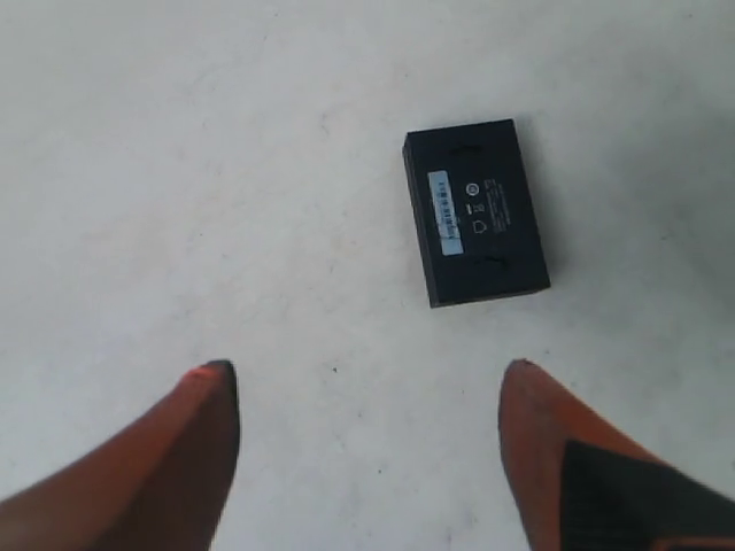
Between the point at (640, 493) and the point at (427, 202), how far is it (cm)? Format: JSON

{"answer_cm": 19.5}

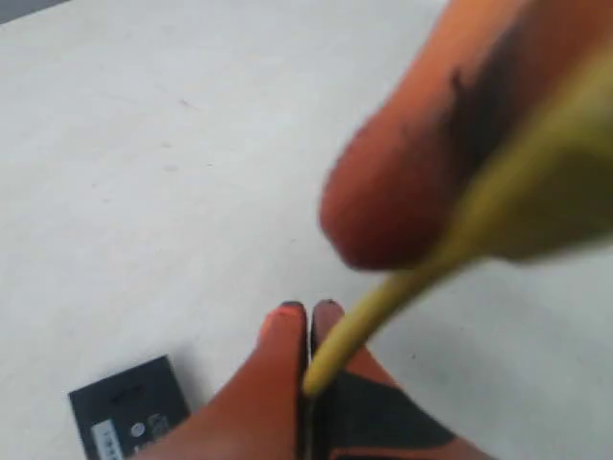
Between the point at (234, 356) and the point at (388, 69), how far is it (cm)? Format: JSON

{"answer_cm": 38.9}

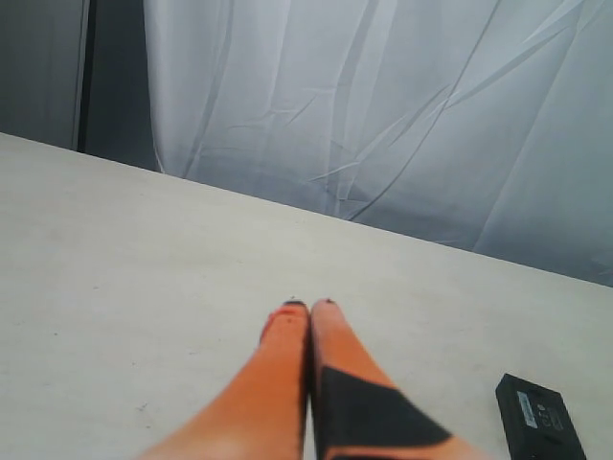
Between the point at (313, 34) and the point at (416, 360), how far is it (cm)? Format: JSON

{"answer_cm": 46.0}

